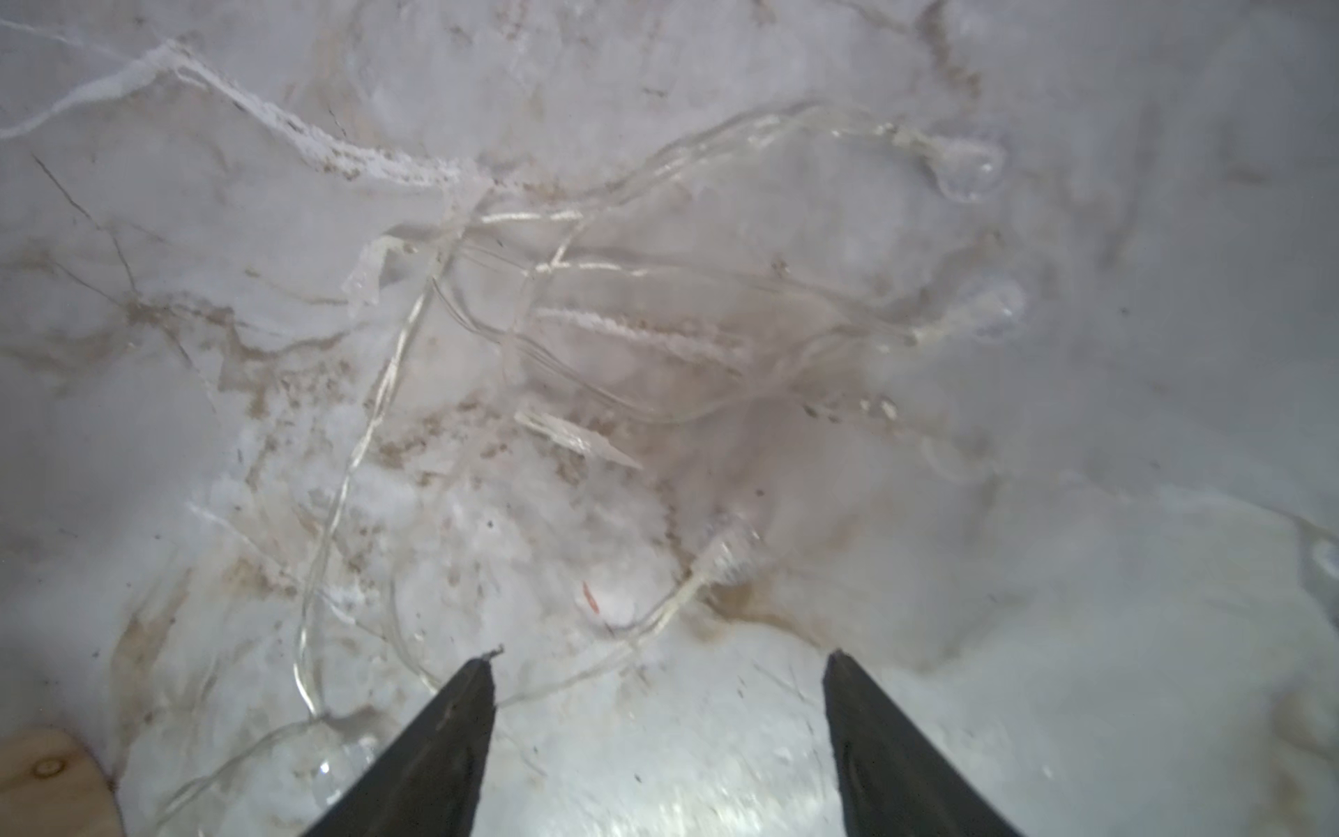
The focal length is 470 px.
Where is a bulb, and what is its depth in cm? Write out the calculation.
Pixel: (964, 155)
Endpoints: (963, 129), (972, 202)
Apparent size = sqrt((972 - 963)^2 + (202 - 129)^2) = 74 px
Real size ≈ 1.8 cm
Distance from the camera = focal length * real size / apparent size = 470 * 1.8 / 74 = 11.4 cm
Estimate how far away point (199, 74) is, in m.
0.188
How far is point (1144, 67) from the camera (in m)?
0.114
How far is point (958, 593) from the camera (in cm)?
11.9
